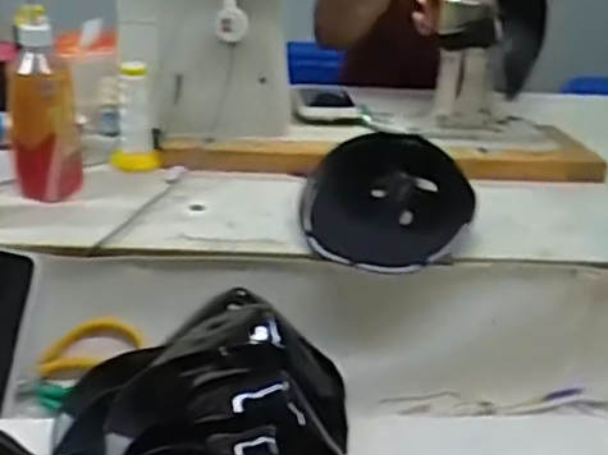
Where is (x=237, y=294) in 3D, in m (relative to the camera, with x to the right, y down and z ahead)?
(-0.063, 0.063, 0.769)

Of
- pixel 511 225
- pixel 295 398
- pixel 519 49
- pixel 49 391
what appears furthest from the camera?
pixel 519 49

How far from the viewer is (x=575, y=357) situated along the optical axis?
33.52 inches

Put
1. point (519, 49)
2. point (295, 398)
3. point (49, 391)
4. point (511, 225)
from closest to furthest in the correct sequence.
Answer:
point (295, 398), point (49, 391), point (511, 225), point (519, 49)

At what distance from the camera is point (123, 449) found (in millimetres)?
552

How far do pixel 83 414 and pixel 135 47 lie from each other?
1.505 feet

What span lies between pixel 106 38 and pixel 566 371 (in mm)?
696

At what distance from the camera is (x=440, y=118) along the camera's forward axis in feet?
3.46

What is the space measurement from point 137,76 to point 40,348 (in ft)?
1.07

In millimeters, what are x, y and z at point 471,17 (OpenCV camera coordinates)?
(209, -263, 1032)

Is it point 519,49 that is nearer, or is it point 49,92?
point 49,92

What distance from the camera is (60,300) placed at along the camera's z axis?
771 millimetres

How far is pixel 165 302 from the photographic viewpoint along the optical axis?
78.2 cm

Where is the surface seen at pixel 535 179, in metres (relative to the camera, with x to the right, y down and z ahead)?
(0.304, -0.063, 1.091)

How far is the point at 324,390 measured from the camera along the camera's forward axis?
2.074 feet

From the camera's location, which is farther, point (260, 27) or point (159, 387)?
point (260, 27)

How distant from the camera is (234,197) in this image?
88.3cm

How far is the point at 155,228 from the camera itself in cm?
83.6

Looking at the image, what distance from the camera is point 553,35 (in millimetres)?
2518

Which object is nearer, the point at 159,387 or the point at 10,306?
the point at 159,387

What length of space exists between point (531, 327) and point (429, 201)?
0.545 feet

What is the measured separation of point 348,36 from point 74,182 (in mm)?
520

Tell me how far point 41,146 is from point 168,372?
13.78 inches
